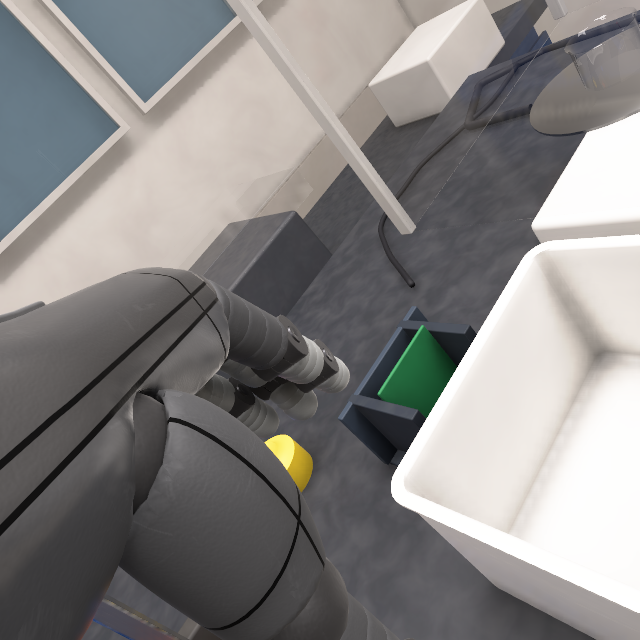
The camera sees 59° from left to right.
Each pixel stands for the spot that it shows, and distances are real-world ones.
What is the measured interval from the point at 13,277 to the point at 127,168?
646 mm

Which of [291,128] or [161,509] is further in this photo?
[291,128]

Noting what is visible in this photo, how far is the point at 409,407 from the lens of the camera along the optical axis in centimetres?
65.0

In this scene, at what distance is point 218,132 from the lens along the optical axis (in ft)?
8.732

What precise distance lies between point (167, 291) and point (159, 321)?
0.010m

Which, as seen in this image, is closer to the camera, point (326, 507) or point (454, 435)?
point (454, 435)

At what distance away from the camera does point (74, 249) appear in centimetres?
232.7

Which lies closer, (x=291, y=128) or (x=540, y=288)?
(x=540, y=288)

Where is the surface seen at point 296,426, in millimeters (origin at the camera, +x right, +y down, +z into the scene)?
(-40, 181, 968)

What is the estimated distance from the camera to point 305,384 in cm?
16.9

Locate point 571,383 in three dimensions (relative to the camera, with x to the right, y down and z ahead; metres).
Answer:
(0.281, 0.071, 0.635)

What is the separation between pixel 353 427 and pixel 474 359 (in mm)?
232

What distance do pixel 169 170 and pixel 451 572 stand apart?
7.522 feet

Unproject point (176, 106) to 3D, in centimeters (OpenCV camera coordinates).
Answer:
(-64.1, -95.3, 254.1)

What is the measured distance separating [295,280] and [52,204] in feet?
4.588

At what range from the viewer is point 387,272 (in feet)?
3.697

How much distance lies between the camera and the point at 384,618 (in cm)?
62.1

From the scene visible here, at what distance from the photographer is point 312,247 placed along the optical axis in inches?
55.04

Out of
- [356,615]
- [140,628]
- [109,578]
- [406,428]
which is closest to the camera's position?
[109,578]

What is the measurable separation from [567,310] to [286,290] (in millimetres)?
820

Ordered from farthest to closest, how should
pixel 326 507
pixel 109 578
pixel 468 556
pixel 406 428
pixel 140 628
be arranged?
pixel 326 507
pixel 406 428
pixel 140 628
pixel 468 556
pixel 109 578

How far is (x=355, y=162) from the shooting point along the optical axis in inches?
32.56

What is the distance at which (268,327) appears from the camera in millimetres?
140
